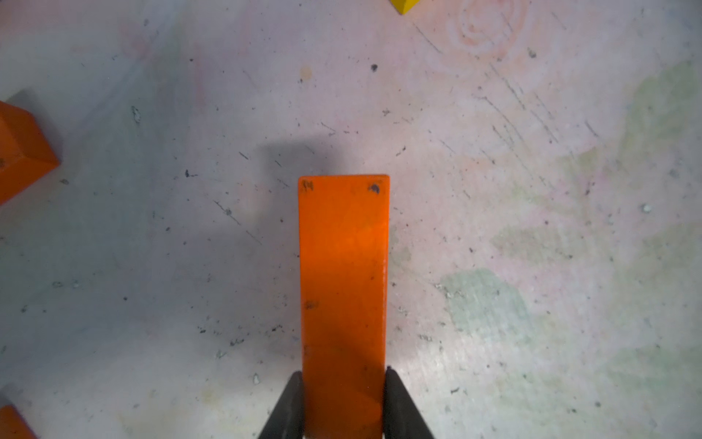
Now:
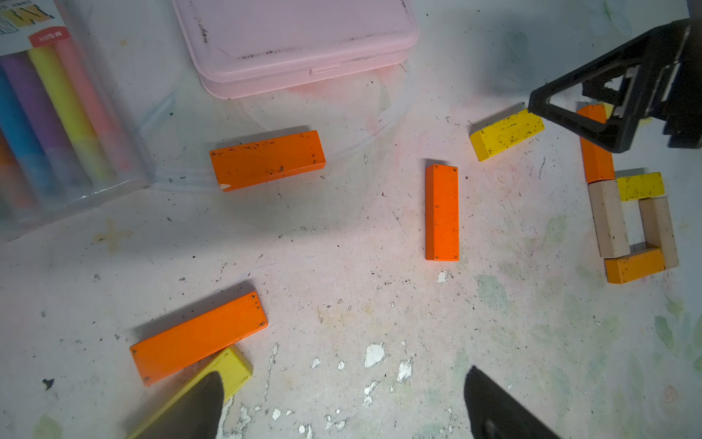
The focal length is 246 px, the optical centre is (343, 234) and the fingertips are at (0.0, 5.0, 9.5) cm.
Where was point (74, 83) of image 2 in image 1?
out of view
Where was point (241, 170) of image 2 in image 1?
out of view
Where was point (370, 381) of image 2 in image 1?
out of view
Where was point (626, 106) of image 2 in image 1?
out of view
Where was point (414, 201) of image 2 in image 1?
[257, 166]
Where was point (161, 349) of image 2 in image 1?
out of view
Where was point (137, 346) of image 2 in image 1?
out of view
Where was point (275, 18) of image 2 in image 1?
out of view
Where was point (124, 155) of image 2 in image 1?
out of view
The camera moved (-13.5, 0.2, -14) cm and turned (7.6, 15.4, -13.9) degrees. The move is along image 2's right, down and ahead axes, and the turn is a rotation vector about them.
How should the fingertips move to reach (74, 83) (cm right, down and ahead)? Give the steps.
Same point in image 1: out of view, so can't triangulate
Depth ≈ 17.0 cm
Right of the camera ≈ -18.5 cm
Down from the camera ≈ -9.9 cm
From the fingertips = (right, down, depth) - fingertips = (-18.5, -9.9, 17.0) - (0.0, 5.0, 9.5) = (-18.5, -14.9, 7.5) cm
Would the fingertips close on that exact spot? no
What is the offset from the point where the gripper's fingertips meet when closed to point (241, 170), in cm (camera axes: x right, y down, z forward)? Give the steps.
Same point in image 1: out of view, so can't triangulate
Depth ≈ 19.5 cm
Right of the camera ≈ -8.0 cm
Down from the camera ≈ -4.7 cm
From the fingertips = (right, down, depth) - fingertips = (-8.0, -4.7, 19.5) - (0.0, 5.0, 9.5) = (-8.0, -9.7, 10.0) cm
Would the fingertips close on that exact spot? no
